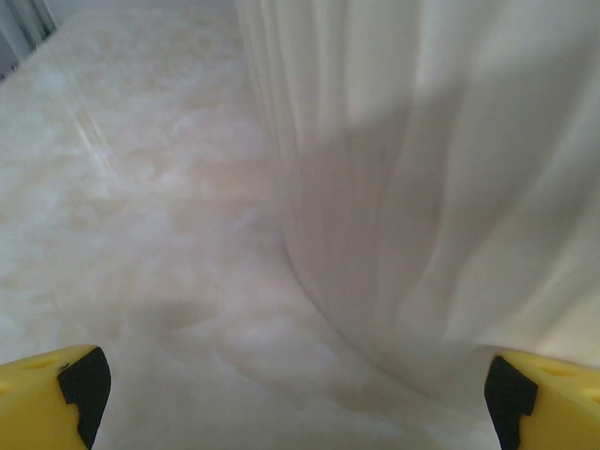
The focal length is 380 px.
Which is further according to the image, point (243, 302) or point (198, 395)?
point (243, 302)

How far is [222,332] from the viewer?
0.163 meters

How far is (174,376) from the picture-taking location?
0.151 m

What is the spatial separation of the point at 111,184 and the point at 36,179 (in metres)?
0.051

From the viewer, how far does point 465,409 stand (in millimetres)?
134

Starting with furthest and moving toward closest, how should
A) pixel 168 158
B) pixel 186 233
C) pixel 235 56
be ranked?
pixel 235 56, pixel 168 158, pixel 186 233

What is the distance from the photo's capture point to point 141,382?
14.9cm

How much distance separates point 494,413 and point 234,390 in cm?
9.3

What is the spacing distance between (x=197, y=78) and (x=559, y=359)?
302 millimetres

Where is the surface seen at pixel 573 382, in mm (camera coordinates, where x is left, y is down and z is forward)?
(-53, 31, 75)

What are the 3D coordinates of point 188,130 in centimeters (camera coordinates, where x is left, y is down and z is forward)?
(7.7, -6.5, 26.1)

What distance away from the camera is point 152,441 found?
13.5 cm

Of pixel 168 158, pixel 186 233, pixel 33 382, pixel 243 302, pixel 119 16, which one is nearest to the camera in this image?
pixel 33 382

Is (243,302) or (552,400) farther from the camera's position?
(243,302)

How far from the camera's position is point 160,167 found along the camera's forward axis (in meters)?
0.236

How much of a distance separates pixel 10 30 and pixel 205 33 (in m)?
0.218

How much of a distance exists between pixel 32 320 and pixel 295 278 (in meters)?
0.121

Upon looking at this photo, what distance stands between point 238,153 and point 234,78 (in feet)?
0.317

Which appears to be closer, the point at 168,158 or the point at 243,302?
the point at 243,302

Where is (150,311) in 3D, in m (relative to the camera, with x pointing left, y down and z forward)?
(0.068, 0.039, 0.170)

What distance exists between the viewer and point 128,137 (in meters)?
0.259

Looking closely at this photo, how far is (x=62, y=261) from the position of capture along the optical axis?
0.191 metres

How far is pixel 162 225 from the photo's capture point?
204 mm
